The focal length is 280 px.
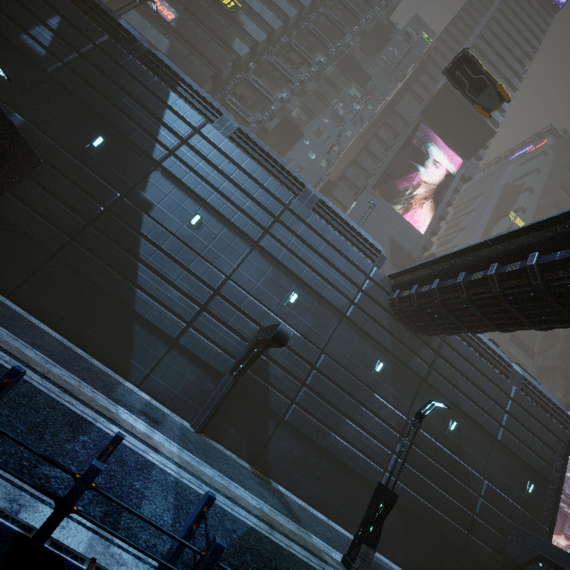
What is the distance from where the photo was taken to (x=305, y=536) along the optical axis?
8.66 metres

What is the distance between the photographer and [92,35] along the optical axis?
1387 cm

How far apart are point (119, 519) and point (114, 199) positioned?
40.8 feet

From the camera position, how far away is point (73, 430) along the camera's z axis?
17.7ft

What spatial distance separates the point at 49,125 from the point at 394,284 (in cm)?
1848

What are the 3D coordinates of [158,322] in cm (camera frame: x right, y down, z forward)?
(-541, 162, 1223)

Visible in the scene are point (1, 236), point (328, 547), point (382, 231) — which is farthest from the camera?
point (382, 231)

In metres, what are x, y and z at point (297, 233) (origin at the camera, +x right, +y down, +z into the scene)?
(0.69, -2.74, 15.27)

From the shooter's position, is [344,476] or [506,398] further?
[506,398]

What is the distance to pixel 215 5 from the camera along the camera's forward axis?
94.6ft

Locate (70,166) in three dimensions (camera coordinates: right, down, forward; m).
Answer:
(-9.29, -5.12, 12.37)

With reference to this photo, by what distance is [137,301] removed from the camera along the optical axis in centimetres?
1214

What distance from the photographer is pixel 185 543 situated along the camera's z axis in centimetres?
233

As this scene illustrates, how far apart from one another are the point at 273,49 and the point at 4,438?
38517 millimetres

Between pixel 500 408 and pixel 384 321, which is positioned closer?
pixel 384 321

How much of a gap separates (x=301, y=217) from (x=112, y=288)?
9.67 m

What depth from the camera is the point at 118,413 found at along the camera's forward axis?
7770 mm

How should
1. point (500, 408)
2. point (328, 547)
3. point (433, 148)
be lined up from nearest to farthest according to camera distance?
point (328, 547)
point (500, 408)
point (433, 148)

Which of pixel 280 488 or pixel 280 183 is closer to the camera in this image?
pixel 280 488

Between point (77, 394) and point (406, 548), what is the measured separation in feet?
54.1

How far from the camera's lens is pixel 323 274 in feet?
50.1

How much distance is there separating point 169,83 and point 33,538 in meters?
18.7

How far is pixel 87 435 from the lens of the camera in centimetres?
559
